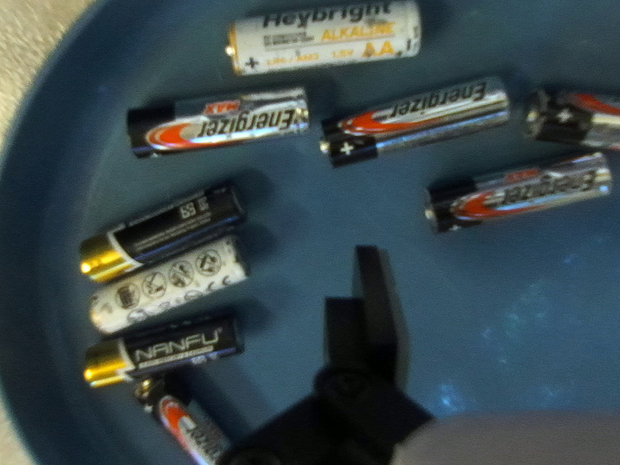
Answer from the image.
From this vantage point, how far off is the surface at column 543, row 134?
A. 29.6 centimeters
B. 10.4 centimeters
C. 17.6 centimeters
C. 17.6 centimeters
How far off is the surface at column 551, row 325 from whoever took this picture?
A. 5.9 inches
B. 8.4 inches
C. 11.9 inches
B. 8.4 inches
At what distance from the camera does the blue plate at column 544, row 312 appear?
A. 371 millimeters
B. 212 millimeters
B. 212 millimeters
